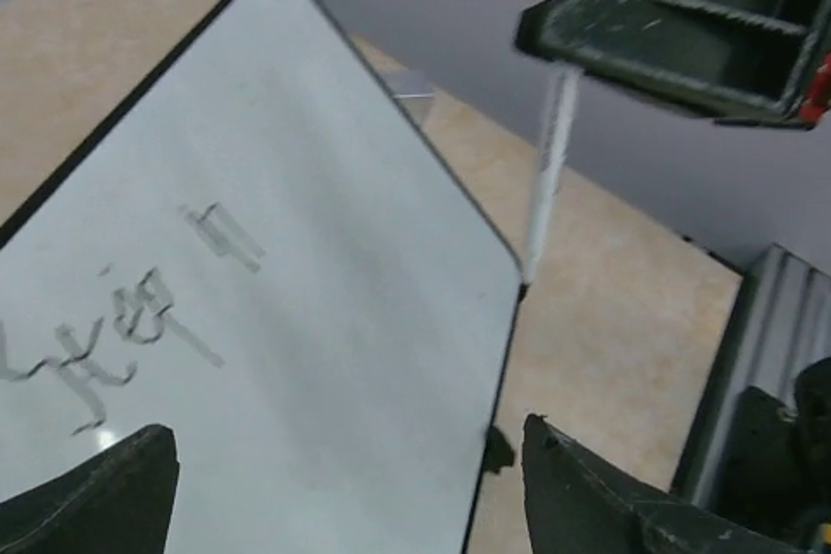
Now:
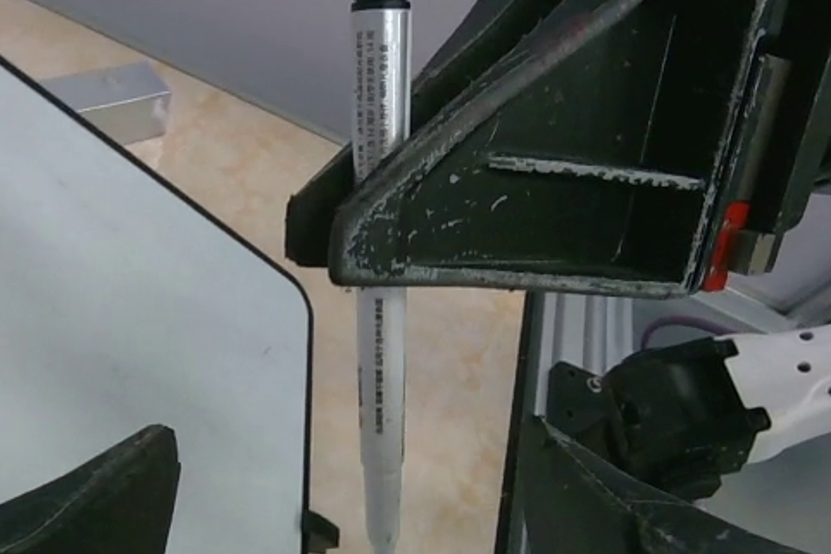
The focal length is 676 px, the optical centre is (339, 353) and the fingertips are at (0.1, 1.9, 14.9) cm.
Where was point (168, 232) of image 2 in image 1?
[423, 179]
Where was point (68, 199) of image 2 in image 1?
[361, 130]
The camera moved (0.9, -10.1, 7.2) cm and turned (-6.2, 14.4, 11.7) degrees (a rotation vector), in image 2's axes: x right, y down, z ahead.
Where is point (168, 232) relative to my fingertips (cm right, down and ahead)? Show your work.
Same point in image 1: (423, 179)
Lens distortion: small
With the camera's turn undone = (423, 179) rotated by (6.2, -14.4, -11.7) degrees = (207, 101)
Parallax in y = 101 - 232 = -131 px
Pixels from centre = 101 - 353 = -252 px
Depth = (focal length * move down - pixels from centre * move ahead) / parallax = (676 * (-10.1) - (-252) * 7.2) / (-131) = (-6827.6 - (-1814.4)) / (-131) = -5013.2 / (-131) = 38.3 cm
Right of the camera = (x - centre x) * depth / focal length = (168 - 339) * 38.3 / 676 = -9.7 cm
Down from the camera = (y - centre y) * depth / focal length = (232 - 353) * 38.3 / 676 = -6.9 cm
Offset = (right, down, depth) - fingertips = (-9.7, -6.9, 38.3) - (0.1, 1.9, 14.9) = (-9.8, -8.8, 23.4) cm
Between the fingers? no
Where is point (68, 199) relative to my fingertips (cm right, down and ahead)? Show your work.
Same point in image 1: (361, 130)
Lens distortion: small
With the camera's turn undone = (361, 130) rotated by (6.2, -14.4, -11.7) degrees = (129, 55)
Parallax in y = 55 - 199 = -144 px
Pixels from centre = 55 - 353 = -298 px
Depth = (focal length * move down - pixels from centre * move ahead) / parallax = (676 * (-10.1) - (-298) * 7.2) / (-144) = (-6827.6 - (-2145.6)) / (-144) = -4682 / (-144) = 32.5 cm
Right of the camera ≈ -13.2 cm
Down from the camera ≈ -7.5 cm
Offset = (right, down, depth) - fingertips = (-13.2, -7.5, 32.5) - (0.1, 1.9, 14.9) = (-13.3, -9.4, 17.6) cm
Between the fingers? no
